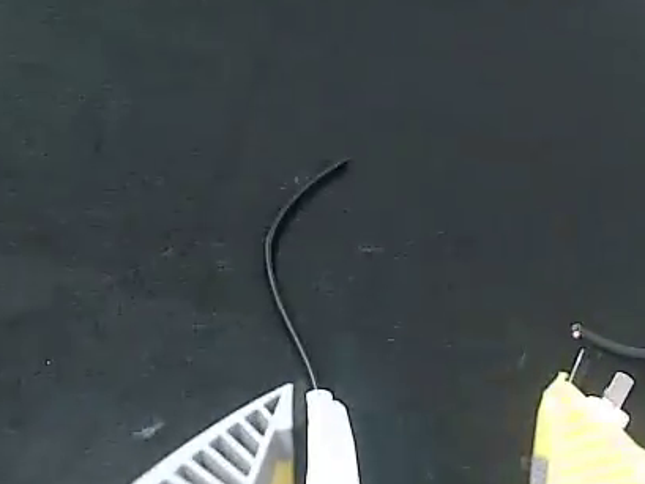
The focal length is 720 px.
**For the log: distance between the point at column 267, row 65 and the point at column 174, row 428 (metres)?**
0.174 metres.

**How far are the point at column 126, row 331 and the point at column 541, row 275 from each other (metres)?**
0.156 metres.

**Compare the depth of the point at column 137, row 182 and the point at column 126, row 331. Which is farther?**
The point at column 137, row 182.

**Of the point at column 267, row 65 and the point at column 454, row 371, which lies nearer to the camera?**
The point at column 454, row 371.

**Next: the point at column 174, row 428 or the point at column 541, row 275, which is closer to the camera?**
The point at column 174, row 428.

**how far is it the point at column 137, row 182 to the point at column 454, row 371
Give it in metres.**
0.139 metres.

**What's the range from the camera to the point at column 363, row 402 (metres)?**
0.236 metres.

